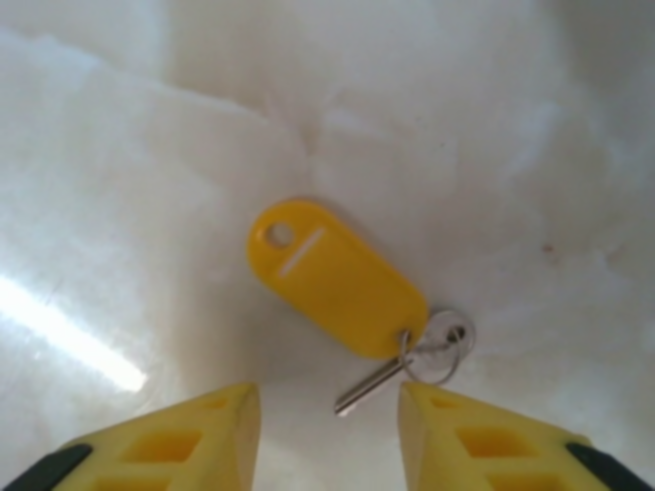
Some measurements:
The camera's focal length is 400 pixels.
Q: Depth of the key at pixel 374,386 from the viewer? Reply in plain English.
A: From where the picture was taken, the key at pixel 374,386 is about 10.6 cm away.
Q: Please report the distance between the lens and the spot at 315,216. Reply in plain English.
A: From the viewpoint of this photo, the spot at 315,216 is 8.8 cm away.
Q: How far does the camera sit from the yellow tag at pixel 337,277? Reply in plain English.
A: Relative to the camera, the yellow tag at pixel 337,277 sits at a depth of 9.3 cm.
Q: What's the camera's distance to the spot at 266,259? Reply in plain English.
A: Judging by eye, the spot at 266,259 is 8.9 cm from the camera.
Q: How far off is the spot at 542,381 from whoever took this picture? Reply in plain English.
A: From the lens, the spot at 542,381 is about 11.7 cm away.
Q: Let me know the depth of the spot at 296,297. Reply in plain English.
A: The spot at 296,297 has a depth from the camera of 9.3 cm.
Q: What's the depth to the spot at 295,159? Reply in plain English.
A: The image puts the spot at 295,159 at a depth of 8.5 cm.
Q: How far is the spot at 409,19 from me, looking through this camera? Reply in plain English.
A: From the lens, the spot at 409,19 is about 8.1 cm away.
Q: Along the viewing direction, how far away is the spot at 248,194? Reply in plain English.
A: From the lens, the spot at 248,194 is about 8.6 cm away.
